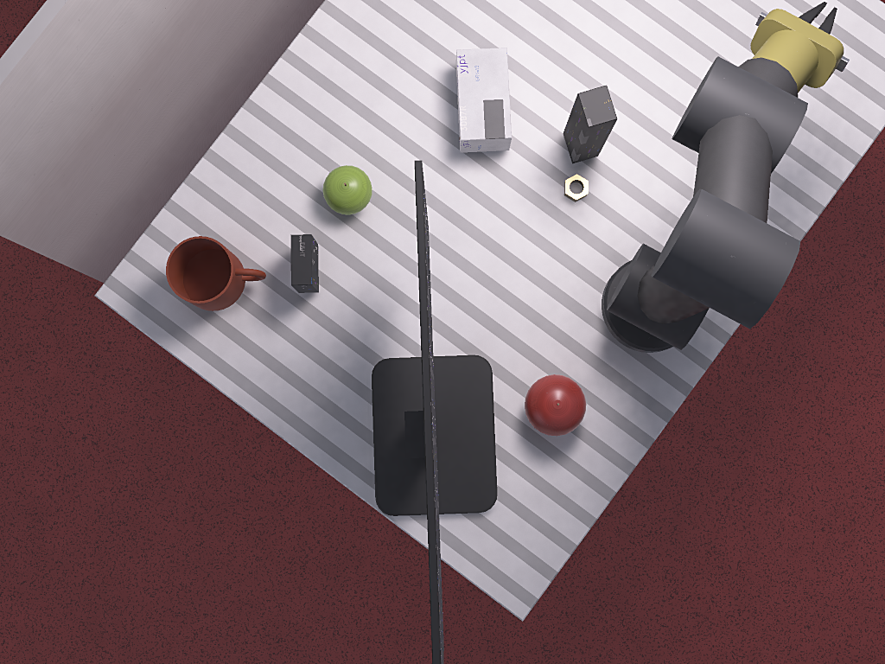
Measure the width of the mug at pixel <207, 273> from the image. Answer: 0.4 ft
